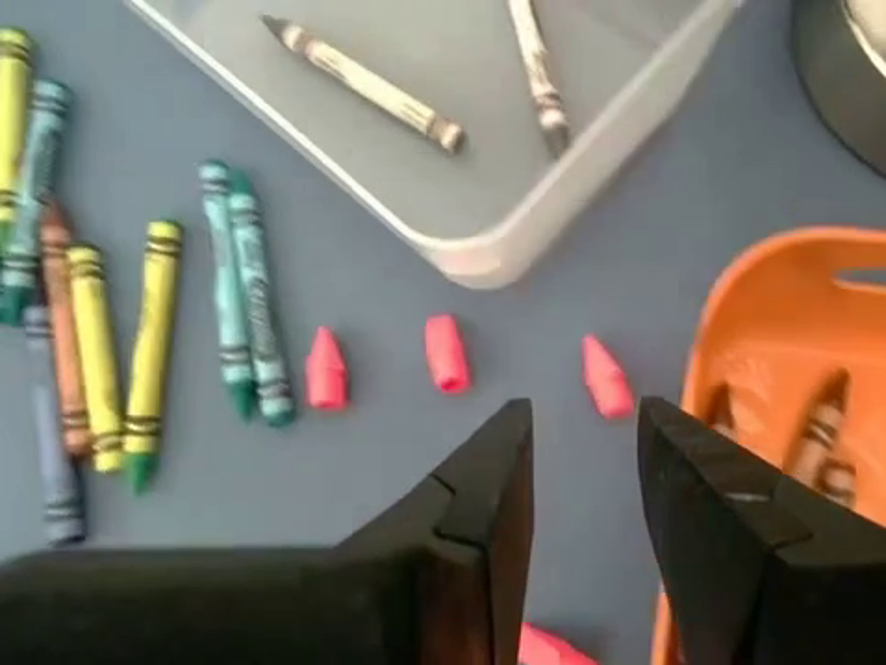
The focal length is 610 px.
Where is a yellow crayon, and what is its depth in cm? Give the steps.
Location: (88, 275)
Endpoints: (82, 246), (110, 470)
Apparent size = sqrt((110 - 82)^2 + (470 - 246)^2) = 226 px
Actual size: about 7.7 cm
Depth = focal length * actual size / apparent size = 610 * 7.7 / 226 = 20.8 cm
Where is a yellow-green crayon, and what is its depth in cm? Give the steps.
Location: (162, 252)
Endpoints: (135, 491), (166, 220)
Apparent size = sqrt((166 - 135)^2 + (491 - 220)^2) = 273 px
Actual size: about 8.9 cm
Depth = focal length * actual size / apparent size = 610 * 8.9 / 273 = 19.9 cm
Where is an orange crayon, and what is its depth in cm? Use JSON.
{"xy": [54, 225], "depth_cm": 20.8}
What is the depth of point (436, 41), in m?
0.221
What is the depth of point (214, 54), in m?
0.226
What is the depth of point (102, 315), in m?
0.202
